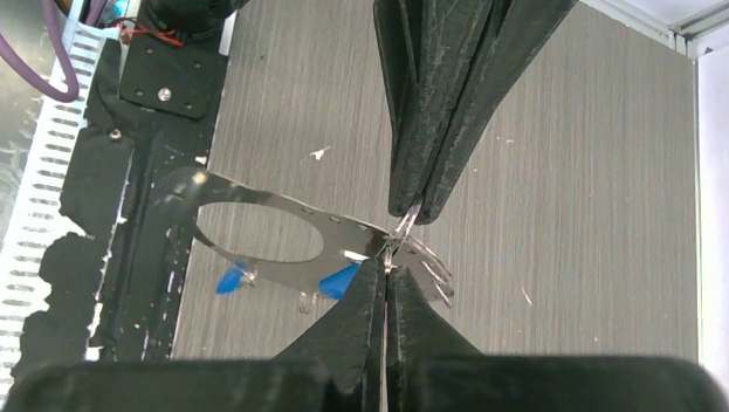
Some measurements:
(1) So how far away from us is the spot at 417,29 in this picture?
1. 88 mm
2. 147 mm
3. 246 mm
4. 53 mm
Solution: 2. 147 mm
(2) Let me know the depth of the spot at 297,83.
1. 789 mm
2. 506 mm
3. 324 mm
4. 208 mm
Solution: 2. 506 mm
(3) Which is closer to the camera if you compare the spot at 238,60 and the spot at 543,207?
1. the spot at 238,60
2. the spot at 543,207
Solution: 1. the spot at 238,60
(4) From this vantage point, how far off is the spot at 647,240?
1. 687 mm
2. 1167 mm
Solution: 1. 687 mm
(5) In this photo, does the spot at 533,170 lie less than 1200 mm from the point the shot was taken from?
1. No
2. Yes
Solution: 2. Yes
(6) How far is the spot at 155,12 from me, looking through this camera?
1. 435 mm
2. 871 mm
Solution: 1. 435 mm
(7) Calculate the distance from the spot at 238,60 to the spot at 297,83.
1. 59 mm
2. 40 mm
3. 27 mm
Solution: 1. 59 mm
